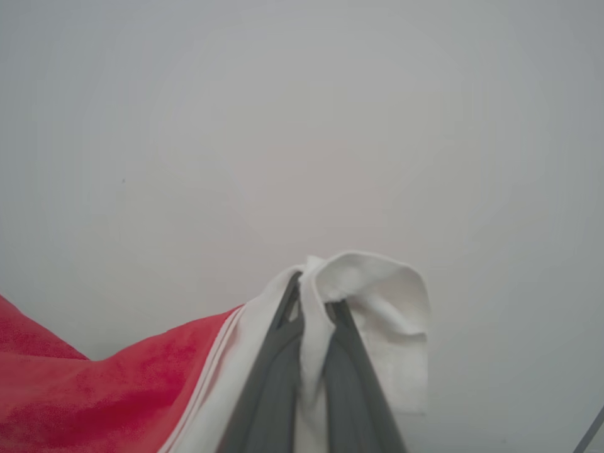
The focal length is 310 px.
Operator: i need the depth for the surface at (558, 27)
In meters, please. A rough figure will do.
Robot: 0.29 meters
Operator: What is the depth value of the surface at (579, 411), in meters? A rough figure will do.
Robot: 0.42 meters
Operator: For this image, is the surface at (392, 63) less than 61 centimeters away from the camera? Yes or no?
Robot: Yes
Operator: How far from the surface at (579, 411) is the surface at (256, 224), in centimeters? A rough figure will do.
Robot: 54 centimeters
